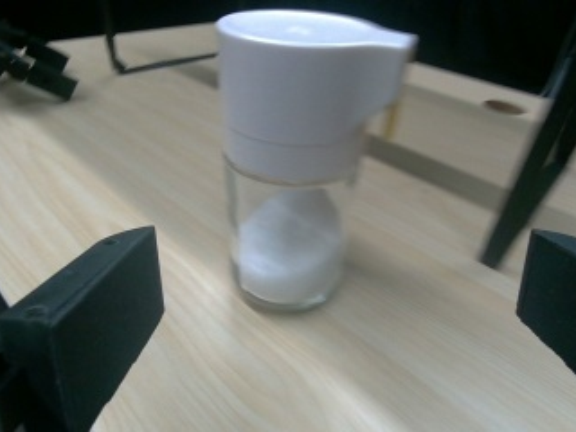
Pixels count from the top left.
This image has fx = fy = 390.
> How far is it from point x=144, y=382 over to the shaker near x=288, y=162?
113 mm
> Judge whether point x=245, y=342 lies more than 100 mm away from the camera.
yes
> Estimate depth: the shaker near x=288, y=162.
152 mm
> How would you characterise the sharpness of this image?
Somewhat blurry and soft.
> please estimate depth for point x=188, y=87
476 mm
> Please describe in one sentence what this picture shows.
A clear container with a white spouted lid, holding a white granular substance, stands on a light wood-grain surface between two dark gripper fingers.
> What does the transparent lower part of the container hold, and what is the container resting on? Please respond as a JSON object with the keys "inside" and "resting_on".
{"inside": "white granular substance", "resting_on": "light wood-grain surface"}
